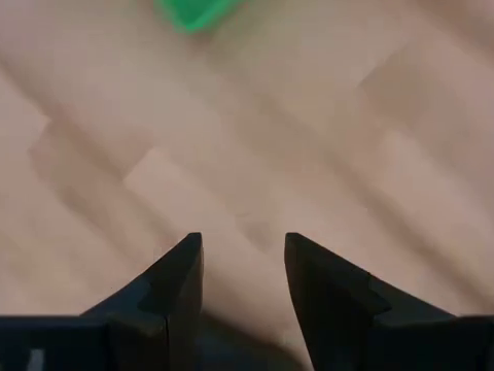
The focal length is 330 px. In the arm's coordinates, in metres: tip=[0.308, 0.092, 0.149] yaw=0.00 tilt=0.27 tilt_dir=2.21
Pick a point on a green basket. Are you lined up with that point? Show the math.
Green basket: pixel (195, 14)
Spot straight below the gripper: (263, 180)
Gap right in the image ≈ -0.043 m
Gap up in the image ≈ 0.110 m
Image right, in the arm's axes = (cos(yaw), sin(yaw)) = (cos(0.00), sin(0.00)) = (1.000, 0.000)
Image up, in the arm's axes = (-sin(yaw), cos(yaw)) = (0.000, 1.000)
Move = gap right × image right + gap up × image up = -0.043 × (1.000, 0.000) + 0.110 × (0.000, 1.000) = (-0.043, 0.110) m
Goal = tip + move = (0.308, 0.092) + (-0.043, 0.110) = (0.265, 0.202) m
Length of the move = √((-0.043)² + 0.110²) = 0.118 m
Lined up (within 0.02 m)? 0.118 ≥ 0.02, so no
